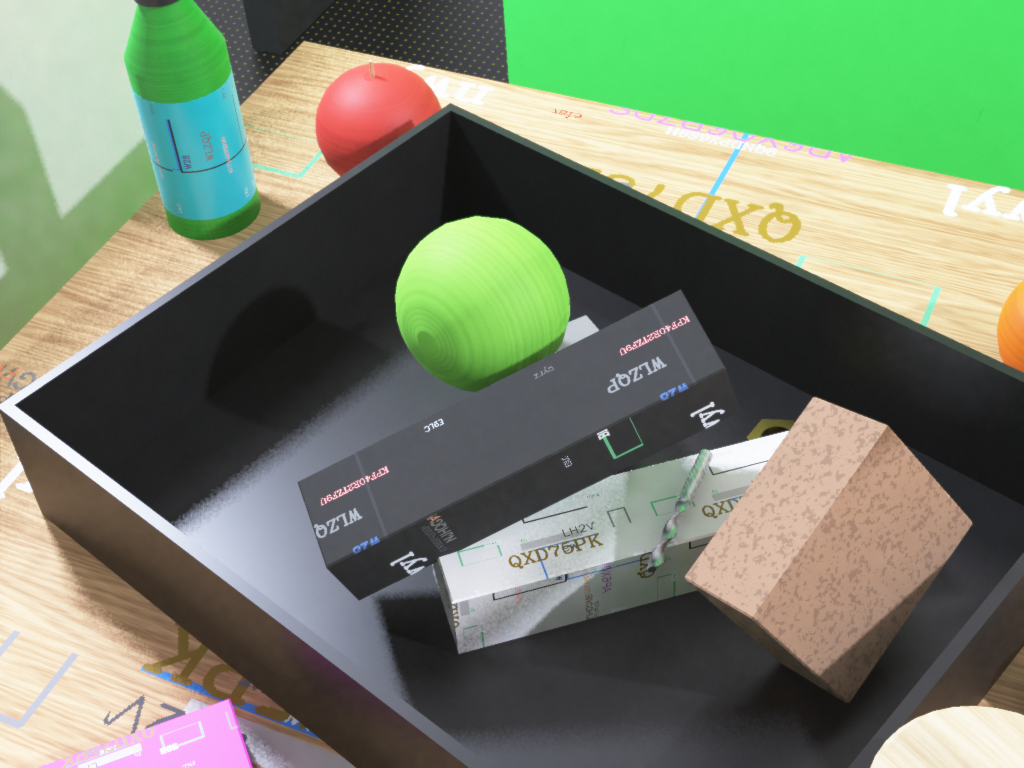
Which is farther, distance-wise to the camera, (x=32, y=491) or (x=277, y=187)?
(x=277, y=187)

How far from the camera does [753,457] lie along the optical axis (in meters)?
0.693

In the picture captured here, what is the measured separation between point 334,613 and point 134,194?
54.0 centimetres

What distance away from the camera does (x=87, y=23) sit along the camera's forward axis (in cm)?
103.3

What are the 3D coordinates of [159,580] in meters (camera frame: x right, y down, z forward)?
(-0.155, 0.087, 0.676)

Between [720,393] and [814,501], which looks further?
[720,393]

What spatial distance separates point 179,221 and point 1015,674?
0.518 metres

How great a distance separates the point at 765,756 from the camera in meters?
0.626

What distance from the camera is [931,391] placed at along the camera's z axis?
0.710m

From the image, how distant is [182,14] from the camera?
809 millimetres

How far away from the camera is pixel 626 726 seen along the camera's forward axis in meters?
0.640

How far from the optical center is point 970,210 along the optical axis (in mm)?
872

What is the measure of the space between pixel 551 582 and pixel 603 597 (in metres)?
0.030

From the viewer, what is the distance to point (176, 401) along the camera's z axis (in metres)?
0.777

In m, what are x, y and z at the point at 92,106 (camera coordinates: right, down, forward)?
(-0.289, -0.191, 1.060)

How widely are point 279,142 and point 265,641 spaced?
16.70 inches

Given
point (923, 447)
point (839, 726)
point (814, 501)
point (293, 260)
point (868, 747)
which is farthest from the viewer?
point (293, 260)
